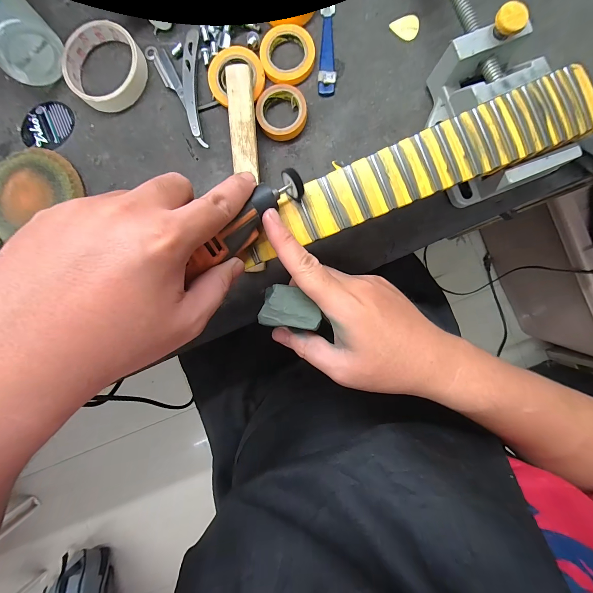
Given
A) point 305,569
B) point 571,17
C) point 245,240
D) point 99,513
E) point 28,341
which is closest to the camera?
point 28,341

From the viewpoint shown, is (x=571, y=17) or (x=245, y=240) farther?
(x=571, y=17)

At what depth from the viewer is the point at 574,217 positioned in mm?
625

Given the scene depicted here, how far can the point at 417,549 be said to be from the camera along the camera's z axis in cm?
16.9

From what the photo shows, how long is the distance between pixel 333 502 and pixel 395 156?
0.280m

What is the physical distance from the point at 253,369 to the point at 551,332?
104.5 centimetres

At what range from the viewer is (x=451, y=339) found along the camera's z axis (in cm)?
23.2

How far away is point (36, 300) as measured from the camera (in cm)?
12.5

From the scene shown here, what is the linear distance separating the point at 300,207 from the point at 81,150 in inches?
10.95

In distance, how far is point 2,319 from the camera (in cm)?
11.9

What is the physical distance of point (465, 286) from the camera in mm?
1041

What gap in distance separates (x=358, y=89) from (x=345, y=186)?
0.142 m

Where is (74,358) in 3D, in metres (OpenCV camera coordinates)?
(-0.107, 0.030, 0.132)

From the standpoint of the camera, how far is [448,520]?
175 mm

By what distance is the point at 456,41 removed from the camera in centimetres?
23.7

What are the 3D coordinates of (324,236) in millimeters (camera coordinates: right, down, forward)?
(24, -51, 234)

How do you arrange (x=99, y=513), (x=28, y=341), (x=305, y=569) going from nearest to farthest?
(x=28, y=341) → (x=305, y=569) → (x=99, y=513)

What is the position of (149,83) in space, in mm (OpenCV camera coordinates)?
(-164, -237, 308)

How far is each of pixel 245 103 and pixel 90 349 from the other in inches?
10.32

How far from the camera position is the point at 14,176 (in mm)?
311

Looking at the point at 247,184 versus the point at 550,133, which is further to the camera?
the point at 550,133

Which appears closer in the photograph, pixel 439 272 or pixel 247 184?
pixel 247 184

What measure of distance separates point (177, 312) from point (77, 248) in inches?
2.16
